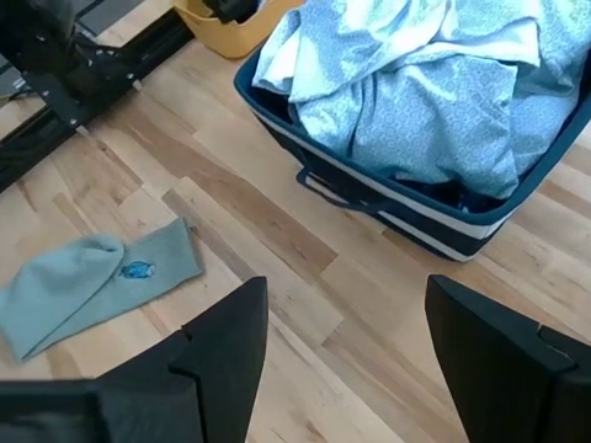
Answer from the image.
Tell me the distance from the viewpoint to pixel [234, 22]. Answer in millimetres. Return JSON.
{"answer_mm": 556}

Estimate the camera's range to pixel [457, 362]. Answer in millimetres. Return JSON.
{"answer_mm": 85}

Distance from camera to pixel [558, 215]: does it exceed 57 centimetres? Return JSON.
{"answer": false}

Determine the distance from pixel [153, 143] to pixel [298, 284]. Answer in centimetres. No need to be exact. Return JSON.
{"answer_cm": 31}

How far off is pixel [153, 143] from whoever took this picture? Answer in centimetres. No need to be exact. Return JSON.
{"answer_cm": 57}

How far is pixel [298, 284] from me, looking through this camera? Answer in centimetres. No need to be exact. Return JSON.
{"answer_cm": 41}

